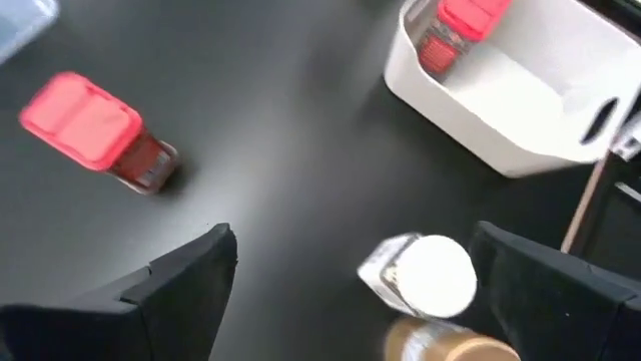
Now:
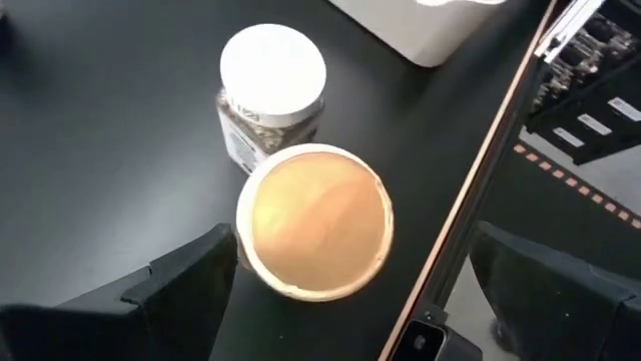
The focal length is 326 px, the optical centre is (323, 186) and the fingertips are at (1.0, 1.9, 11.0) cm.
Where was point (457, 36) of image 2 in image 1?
[541, 170]
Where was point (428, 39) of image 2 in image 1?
[519, 166]
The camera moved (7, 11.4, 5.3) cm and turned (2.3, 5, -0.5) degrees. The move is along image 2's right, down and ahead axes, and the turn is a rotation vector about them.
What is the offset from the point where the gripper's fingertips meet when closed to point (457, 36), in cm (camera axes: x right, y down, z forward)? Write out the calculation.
In image 1: (541, 170)
Lens distortion: small
With the camera's turn undone = (541, 170) rotated by (-2.3, -5, 0.5) degrees = (502, 185)
Shift in y = 185 − 36 = 149 px
Pixels from centre = 185 − 186 = -1 px
Depth = (focal length × move down − pixels from centre × move ahead) ÷ shift = (326 × 11.4 − (-1) × 5.3) ÷ 149 = (3716.4 − (-5.3)) ÷ 149 = 3721.7 ÷ 149 = 25.0 cm
Right of the camera ≈ 10.4 cm
Down from the camera ≈ -11.6 cm
From the fingertips = (right, down, depth) − fingertips = (10.4, -11.6, 25.0) − (1.0, 1.9, 11.0) = (9.4, -13.5, 14.0) cm
Would closing now pinch that exact spot? no
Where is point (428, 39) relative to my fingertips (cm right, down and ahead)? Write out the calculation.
In image 1: (519, 166)
Lens distortion: small
With the camera's turn undone = (519, 166) rotated by (-2.3, -5, 0.5) degrees = (482, 181)
Shift in y = 181 − 39 = 142 px
Pixels from centre = 181 − 186 = -5 px
Depth = (focal length × move down − pixels from centre × move ahead) ÷ shift = (326 × 11.4 − (-5) × 5.3) ÷ 142 = (3716.4 − (-26.5)) ÷ 142 = 3742.9 ÷ 142 = 26.4 cm
Right of the camera = (x − centre x) × depth ÷ focal length = (428 − 323) × 26.4 ÷ 326 = 8.5 cm
Down from the camera = (y − centre y) × depth ÷ focal length = (39 − 186) × 26.4 ÷ 326 = -11.9 cm
From the fingertips = (right, down, depth) − fingertips = (8.5, -11.9, 26.4) − (1.0, 1.9, 11.0) = (7.5, -13.8, 15.4) cm
Would closing now pinch that exact spot? no
